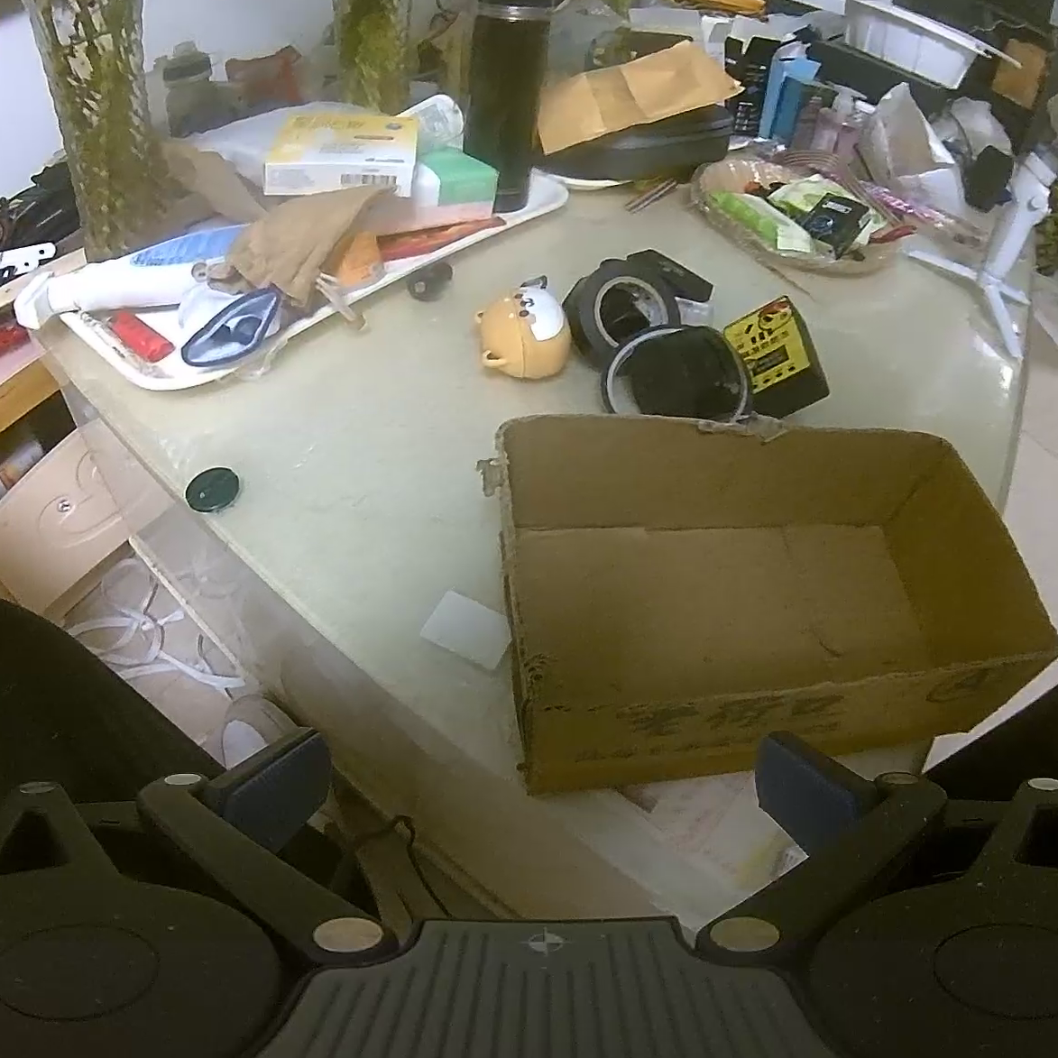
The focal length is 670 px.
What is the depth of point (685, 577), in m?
0.322
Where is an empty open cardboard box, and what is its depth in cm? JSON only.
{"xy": [731, 613], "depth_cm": 31.3}
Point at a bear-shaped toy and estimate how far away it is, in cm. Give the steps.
Pixel: (524, 331)
Endpoints: (479, 349), (567, 319)
Apparent span = sqrt((567 - 479)**2 + (349 - 319)**2) = 93 px
Actual span ~ 5.6 cm
Distance from the camera = focal length * actual span / apparent span = 670 * 5.6 / 93 = 40.3 cm
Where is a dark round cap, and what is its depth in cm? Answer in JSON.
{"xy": [215, 489], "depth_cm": 32.9}
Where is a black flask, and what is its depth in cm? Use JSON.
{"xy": [503, 99], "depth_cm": 45.9}
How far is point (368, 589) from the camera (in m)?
0.312
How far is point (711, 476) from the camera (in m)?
0.309
